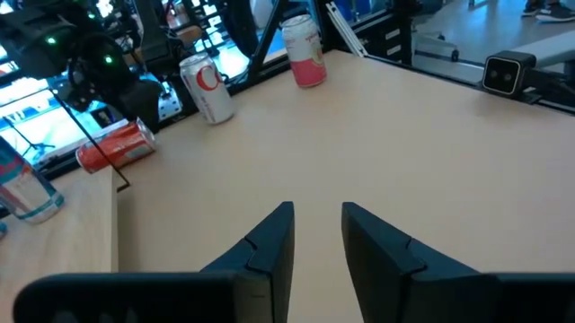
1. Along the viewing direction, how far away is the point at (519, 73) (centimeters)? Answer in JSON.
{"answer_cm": 38.5}
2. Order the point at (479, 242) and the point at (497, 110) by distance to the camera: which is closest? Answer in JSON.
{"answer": "point at (479, 242)"}
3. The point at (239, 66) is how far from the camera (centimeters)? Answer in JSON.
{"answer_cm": 69.8}
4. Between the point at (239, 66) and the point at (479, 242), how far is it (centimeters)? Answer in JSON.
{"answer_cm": 60.7}
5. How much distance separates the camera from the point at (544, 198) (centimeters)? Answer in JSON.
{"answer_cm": 27.9}
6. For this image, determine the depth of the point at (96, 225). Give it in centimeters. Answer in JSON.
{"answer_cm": 34.3}
